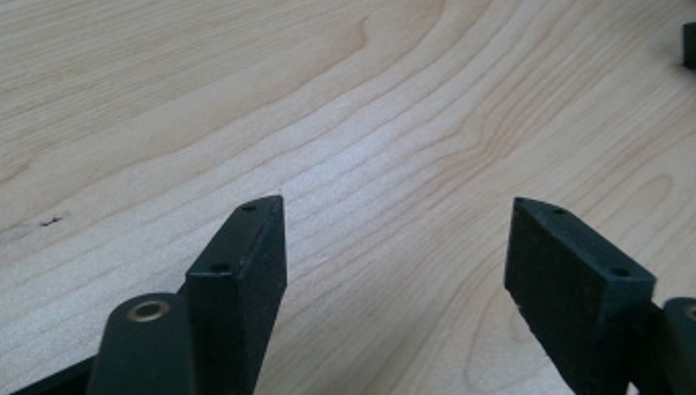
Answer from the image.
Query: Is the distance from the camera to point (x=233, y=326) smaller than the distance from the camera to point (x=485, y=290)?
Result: Yes
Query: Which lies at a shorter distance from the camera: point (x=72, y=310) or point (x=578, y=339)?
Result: Point (x=578, y=339)
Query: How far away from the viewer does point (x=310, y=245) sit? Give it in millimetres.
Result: 132 mm
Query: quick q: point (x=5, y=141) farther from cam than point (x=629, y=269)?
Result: Yes
